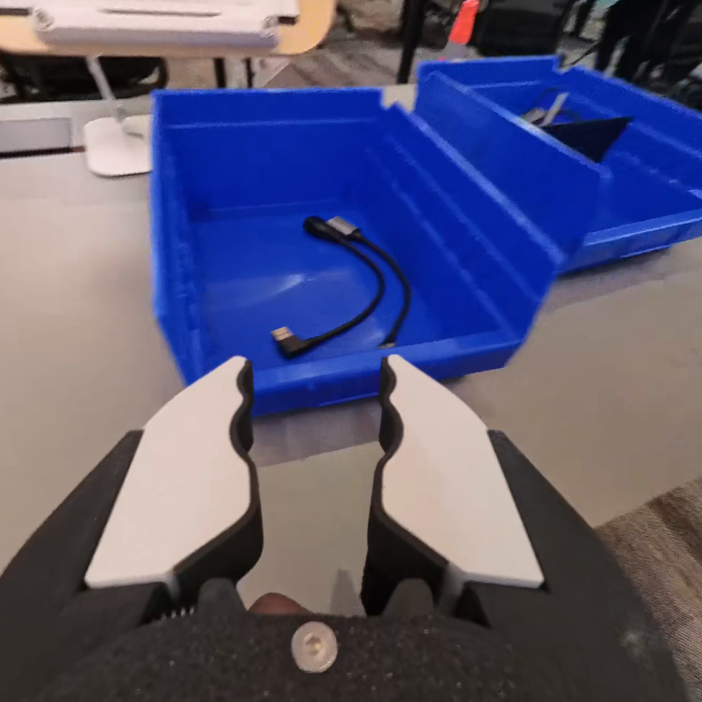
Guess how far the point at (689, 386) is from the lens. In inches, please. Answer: 12.4 in
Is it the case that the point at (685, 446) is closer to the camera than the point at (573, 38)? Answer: yes
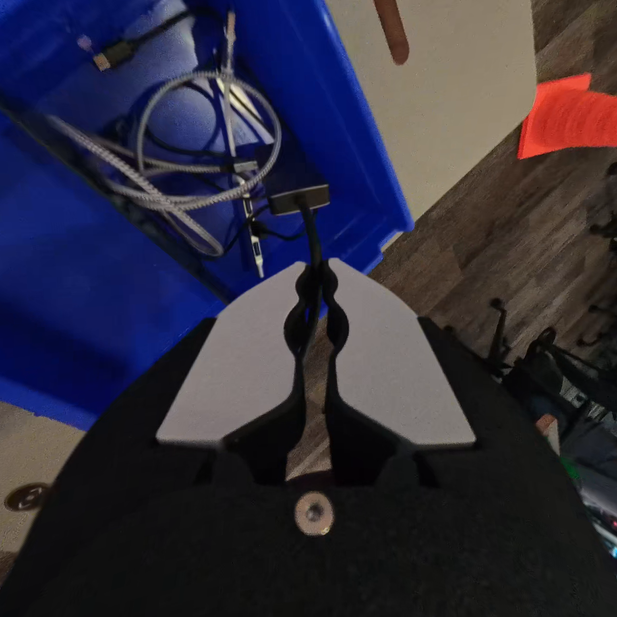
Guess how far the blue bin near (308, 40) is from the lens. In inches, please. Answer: 6.8 in
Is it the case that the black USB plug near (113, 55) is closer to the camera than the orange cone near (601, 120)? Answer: yes
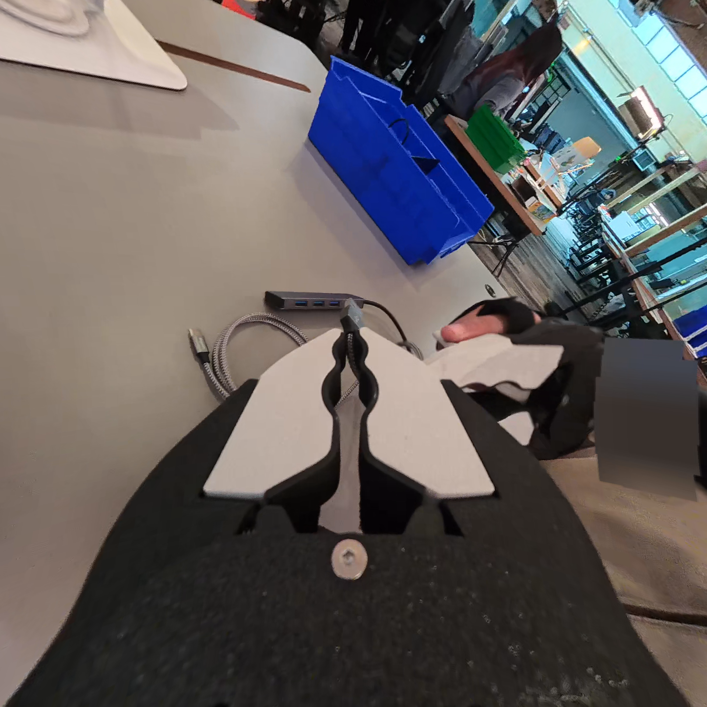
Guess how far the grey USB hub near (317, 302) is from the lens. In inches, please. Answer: 11.0 in
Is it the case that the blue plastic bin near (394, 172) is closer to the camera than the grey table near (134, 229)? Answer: no
